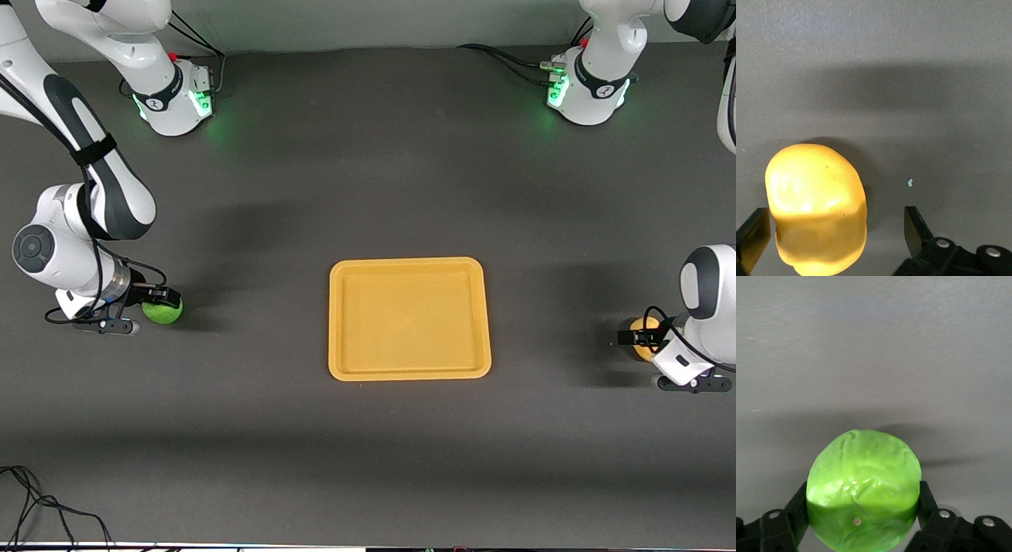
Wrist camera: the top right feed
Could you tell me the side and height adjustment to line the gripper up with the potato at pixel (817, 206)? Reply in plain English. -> Getting the TCP in line with the potato at pixel (817, 206) takes 0.009 m left and 0.025 m up.
